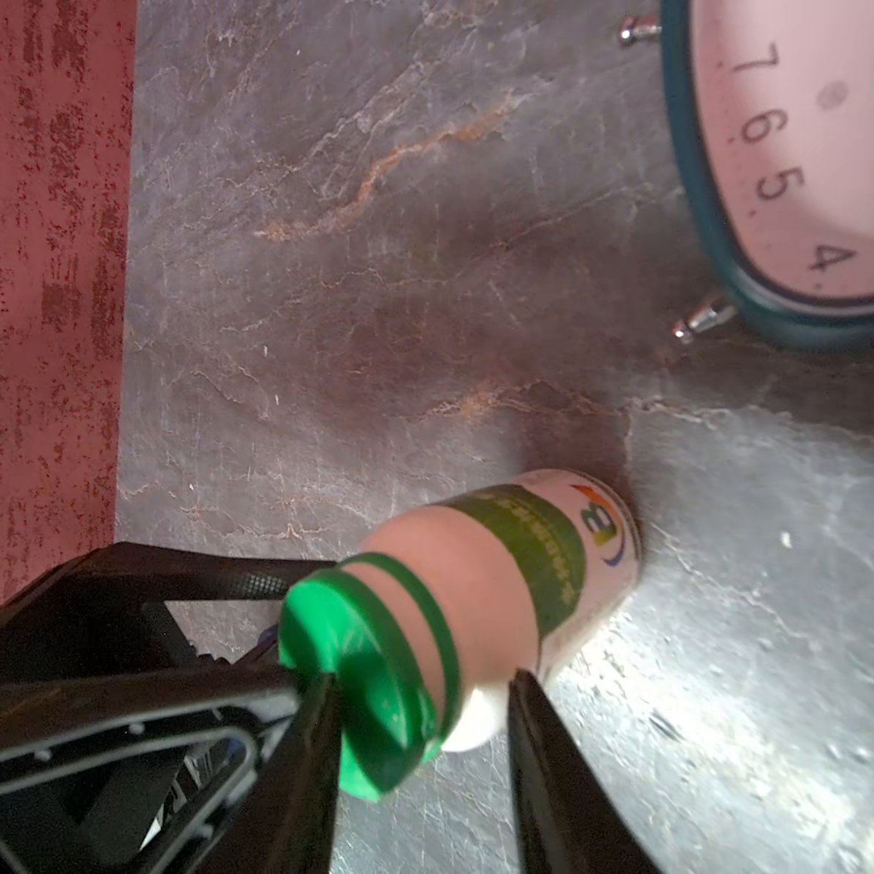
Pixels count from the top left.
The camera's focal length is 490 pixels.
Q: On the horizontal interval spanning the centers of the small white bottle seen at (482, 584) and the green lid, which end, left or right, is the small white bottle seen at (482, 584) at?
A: right
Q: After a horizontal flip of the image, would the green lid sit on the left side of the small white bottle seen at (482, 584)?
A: no
